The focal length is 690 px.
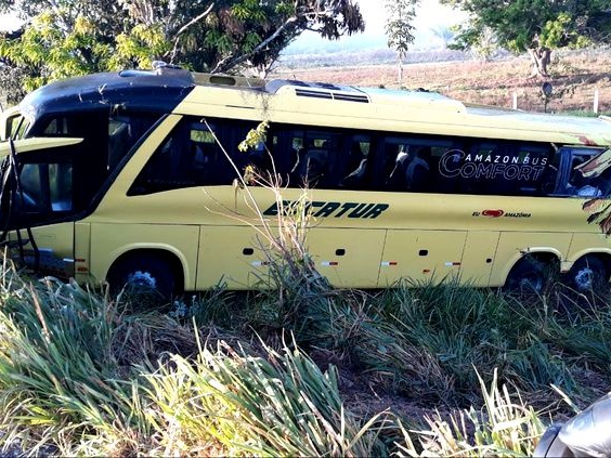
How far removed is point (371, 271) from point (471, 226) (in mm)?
1523

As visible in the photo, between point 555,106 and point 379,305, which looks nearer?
point 379,305

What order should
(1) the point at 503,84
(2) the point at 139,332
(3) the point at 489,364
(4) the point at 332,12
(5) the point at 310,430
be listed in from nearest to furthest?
(5) the point at 310,430
(2) the point at 139,332
(3) the point at 489,364
(4) the point at 332,12
(1) the point at 503,84

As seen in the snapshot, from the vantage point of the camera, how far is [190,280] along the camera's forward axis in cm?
805

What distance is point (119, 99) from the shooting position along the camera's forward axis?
24.3 ft

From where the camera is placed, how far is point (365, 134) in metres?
8.37

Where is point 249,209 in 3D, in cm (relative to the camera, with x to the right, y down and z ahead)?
(-64, -23, 799)

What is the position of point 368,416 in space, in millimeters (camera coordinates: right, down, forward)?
(385, 1138, 4205)

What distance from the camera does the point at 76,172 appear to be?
24.2 ft

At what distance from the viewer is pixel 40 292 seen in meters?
5.13

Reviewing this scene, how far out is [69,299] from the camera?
5.07m

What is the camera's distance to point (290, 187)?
8194 millimetres

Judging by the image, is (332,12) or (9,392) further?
(332,12)

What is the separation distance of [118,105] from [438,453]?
5.26m

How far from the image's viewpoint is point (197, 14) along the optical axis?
53.4 ft

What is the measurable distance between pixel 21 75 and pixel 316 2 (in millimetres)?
8802

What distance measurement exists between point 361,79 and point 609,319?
51382 millimetres

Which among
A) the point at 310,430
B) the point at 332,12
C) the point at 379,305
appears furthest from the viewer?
the point at 332,12

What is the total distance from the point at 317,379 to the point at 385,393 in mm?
1215

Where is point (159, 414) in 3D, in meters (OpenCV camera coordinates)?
(-0.81, 1.02, 3.82)

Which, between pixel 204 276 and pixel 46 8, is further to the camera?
pixel 46 8

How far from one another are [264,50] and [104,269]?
35.6ft

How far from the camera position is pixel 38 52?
1424cm
